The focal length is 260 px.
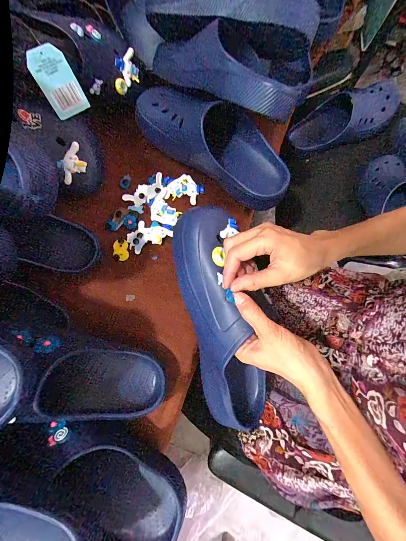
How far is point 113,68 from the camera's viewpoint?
45.1 centimetres

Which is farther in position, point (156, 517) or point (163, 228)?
point (163, 228)

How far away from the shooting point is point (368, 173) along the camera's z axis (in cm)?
66.0

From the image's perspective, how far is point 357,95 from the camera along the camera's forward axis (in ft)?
2.133

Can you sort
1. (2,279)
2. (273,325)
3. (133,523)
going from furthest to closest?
(2,279) > (133,523) > (273,325)

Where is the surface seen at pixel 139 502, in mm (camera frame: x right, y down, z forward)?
(-78, 283, 312)

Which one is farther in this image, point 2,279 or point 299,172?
point 299,172

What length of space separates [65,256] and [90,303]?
0.266 feet

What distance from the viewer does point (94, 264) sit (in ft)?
1.351

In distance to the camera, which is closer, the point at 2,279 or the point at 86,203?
the point at 2,279

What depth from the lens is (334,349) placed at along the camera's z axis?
37.6 cm

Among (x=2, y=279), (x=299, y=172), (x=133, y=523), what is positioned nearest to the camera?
(x=133, y=523)

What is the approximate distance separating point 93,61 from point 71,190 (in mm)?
217

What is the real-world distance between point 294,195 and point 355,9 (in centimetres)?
51.0

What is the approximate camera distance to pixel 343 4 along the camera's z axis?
0.650 meters

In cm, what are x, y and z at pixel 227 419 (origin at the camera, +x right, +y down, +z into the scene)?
(3.3, 20.0, 34.1)

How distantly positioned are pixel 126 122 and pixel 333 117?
529 mm

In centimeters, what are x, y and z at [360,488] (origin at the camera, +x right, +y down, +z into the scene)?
(15.7, 21.7, 25.5)

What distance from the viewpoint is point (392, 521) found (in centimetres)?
24.3

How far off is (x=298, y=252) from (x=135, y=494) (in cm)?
35.1

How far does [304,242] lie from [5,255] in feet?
1.280

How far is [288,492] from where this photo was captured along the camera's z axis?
0.400 meters

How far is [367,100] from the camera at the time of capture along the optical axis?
2.153 feet
